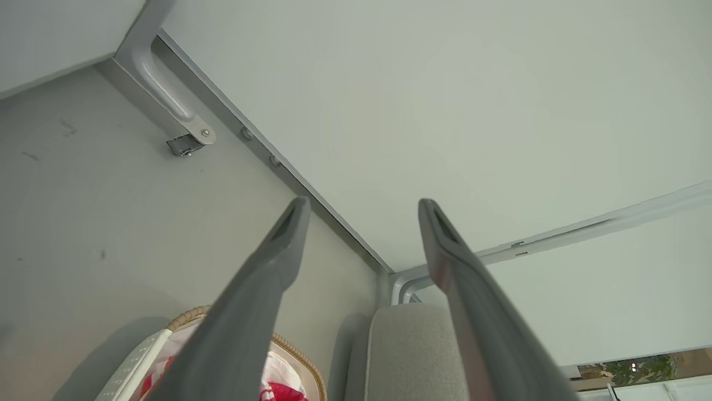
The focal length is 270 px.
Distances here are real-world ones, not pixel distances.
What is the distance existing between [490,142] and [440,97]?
0.520 feet

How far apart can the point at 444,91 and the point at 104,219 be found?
625 mm

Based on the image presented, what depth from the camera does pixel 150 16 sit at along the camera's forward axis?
38.4 centimetres

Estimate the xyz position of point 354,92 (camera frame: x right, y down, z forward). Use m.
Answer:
(-0.005, -0.203, 0.558)

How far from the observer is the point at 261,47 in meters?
0.521

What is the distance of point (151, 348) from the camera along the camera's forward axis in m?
0.272

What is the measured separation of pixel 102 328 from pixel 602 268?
3.927ft

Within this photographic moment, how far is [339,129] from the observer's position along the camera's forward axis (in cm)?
61.8

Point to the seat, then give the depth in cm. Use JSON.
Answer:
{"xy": [411, 351], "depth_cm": 56.5}

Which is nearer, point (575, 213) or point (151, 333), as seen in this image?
point (151, 333)

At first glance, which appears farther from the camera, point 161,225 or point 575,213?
point 575,213

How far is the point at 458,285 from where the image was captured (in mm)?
71

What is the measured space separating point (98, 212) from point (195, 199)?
0.159 m

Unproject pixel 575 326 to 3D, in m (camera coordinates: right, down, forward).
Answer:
(0.872, 0.540, 1.038)

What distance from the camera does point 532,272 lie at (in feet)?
2.822

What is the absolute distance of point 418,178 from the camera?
0.681m

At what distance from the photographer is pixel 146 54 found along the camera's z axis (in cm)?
43.6
